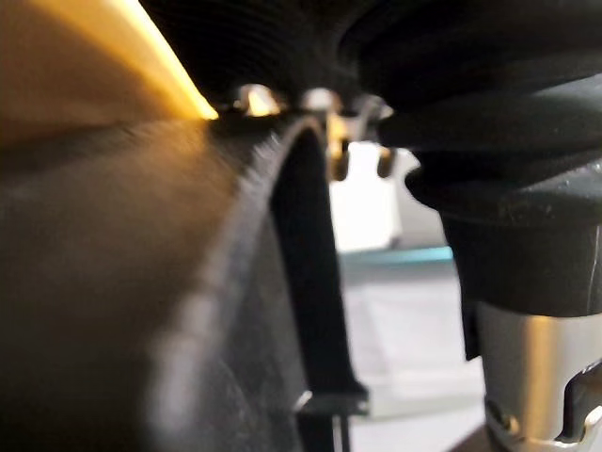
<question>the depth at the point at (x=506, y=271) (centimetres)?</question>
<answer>6.0 centimetres from the camera.</answer>
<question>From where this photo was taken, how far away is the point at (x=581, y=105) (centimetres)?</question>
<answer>Looks like 6.0 centimetres.</answer>
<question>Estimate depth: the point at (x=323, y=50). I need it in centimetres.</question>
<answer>I'd say 6.7 centimetres.</answer>
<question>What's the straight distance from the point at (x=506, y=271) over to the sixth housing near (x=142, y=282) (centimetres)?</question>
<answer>Around 6.7 centimetres.</answer>
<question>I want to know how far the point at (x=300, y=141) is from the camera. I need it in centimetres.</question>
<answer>I'd estimate 9.3 centimetres.</answer>
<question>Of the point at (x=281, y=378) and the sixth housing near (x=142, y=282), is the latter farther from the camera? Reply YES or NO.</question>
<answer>NO</answer>
